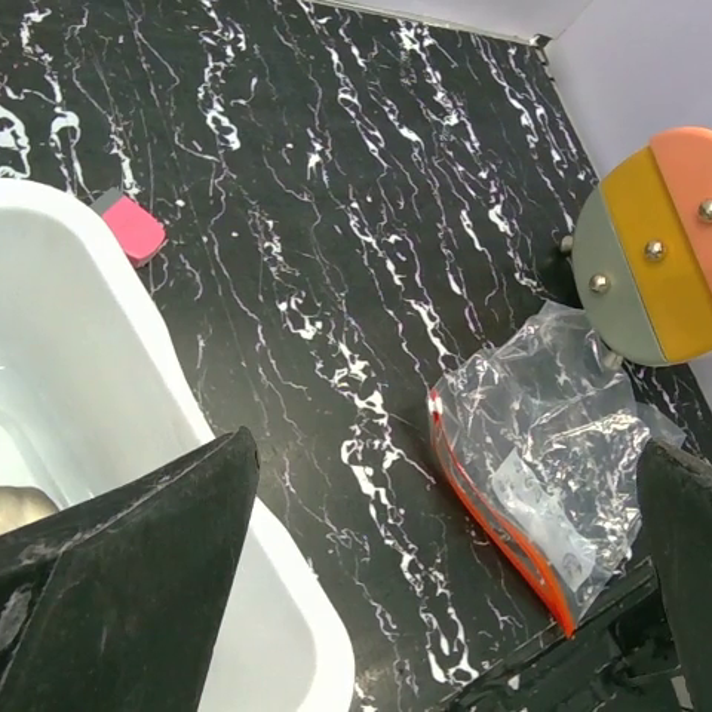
[request] hmm, the garlic... left of my hand or right?
[reply] left
[request] depth of the garlic
(Unit: m)
[reply] 0.355 m
